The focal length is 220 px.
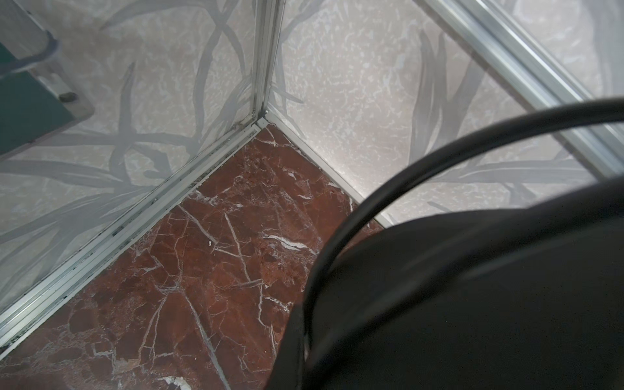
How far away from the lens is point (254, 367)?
39.5 cm

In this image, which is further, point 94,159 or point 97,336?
point 97,336

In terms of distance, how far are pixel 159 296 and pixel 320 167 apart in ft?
1.36

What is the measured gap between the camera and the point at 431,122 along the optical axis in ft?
1.18

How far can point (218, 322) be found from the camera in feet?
1.31

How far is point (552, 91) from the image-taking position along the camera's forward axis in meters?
0.23

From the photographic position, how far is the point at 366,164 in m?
0.52

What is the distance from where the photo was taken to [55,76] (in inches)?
5.53

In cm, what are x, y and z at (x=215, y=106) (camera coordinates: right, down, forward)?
(-20.2, -17.4, 46.3)

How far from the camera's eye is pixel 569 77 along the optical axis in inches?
9.13

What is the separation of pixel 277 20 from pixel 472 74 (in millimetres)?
320

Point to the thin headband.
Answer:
(366, 210)

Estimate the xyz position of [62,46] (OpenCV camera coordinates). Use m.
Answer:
(-0.240, -0.133, 0.211)

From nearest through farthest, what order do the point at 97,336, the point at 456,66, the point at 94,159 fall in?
the point at 456,66
the point at 94,159
the point at 97,336

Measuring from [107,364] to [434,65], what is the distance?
0.64m

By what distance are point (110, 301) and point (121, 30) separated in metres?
0.38

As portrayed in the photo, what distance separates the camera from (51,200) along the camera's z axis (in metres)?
0.31

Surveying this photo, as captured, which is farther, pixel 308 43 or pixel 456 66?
pixel 308 43
